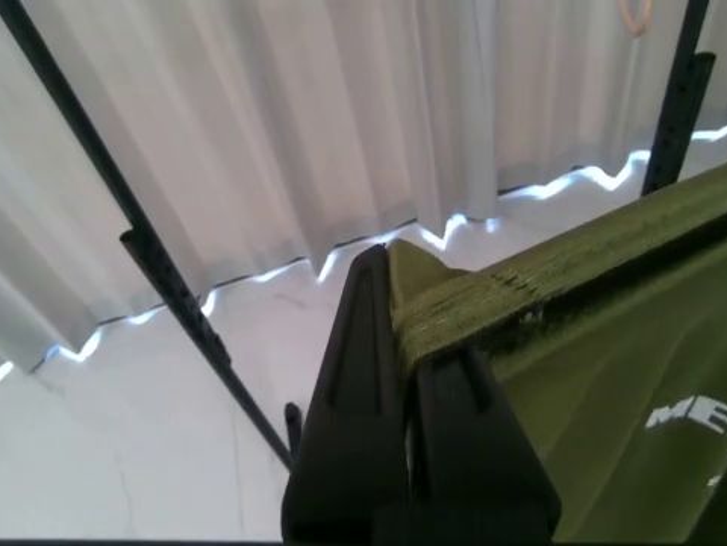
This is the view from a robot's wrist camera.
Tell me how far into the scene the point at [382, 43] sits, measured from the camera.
1.22 metres

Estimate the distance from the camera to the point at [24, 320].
1.42 metres

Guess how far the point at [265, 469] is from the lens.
1.12 metres

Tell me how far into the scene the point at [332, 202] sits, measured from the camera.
1.50 metres

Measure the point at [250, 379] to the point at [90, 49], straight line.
0.88 metres

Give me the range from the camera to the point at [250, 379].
1.31 metres

